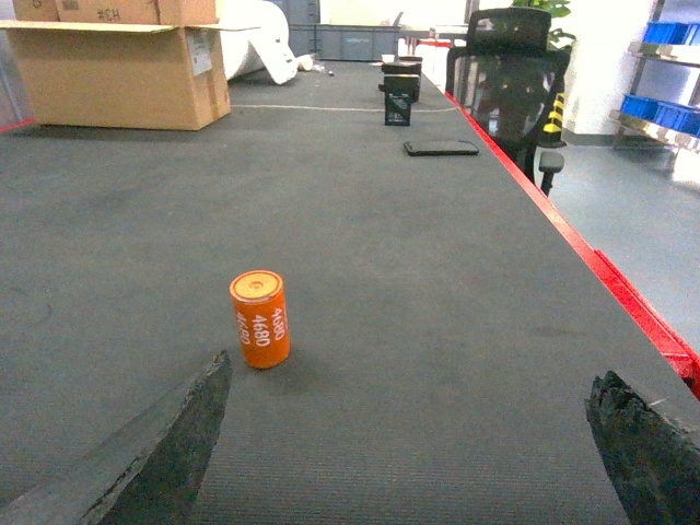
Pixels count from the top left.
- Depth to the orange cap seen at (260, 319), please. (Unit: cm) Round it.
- 37cm
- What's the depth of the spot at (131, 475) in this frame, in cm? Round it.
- 7cm
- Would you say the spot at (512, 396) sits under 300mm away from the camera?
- no
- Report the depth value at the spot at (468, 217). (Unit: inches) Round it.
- 28in
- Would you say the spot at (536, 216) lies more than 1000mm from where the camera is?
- no
